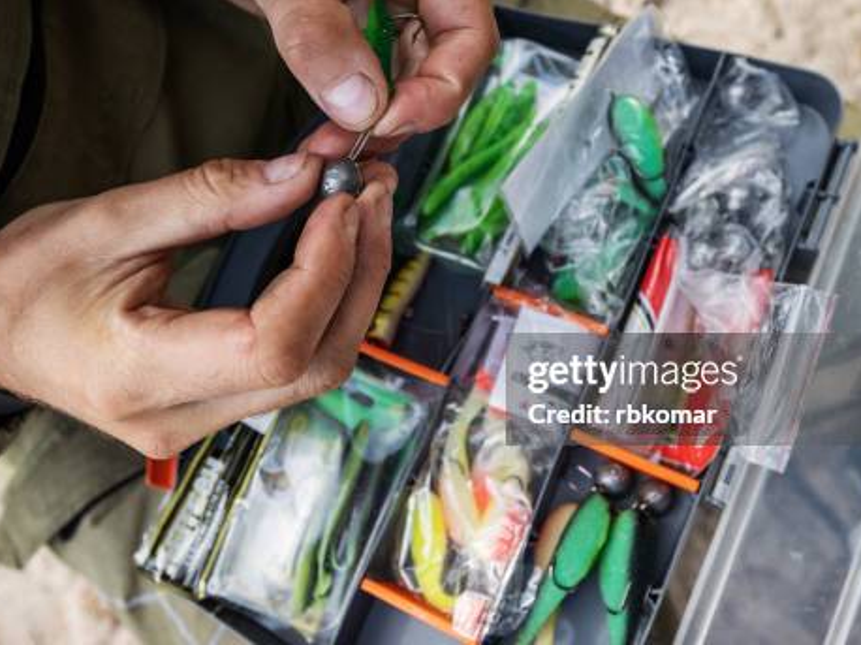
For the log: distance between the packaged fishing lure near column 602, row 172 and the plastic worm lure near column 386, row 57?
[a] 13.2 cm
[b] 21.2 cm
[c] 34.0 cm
a
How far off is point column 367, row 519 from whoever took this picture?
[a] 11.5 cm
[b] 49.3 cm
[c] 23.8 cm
b
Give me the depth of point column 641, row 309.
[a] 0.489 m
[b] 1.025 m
a
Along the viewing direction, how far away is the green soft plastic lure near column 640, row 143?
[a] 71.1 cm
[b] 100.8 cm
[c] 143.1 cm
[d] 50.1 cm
d
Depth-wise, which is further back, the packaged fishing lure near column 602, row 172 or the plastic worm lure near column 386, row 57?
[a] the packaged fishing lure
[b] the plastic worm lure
a
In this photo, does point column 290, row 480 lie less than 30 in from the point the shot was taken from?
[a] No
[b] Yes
b
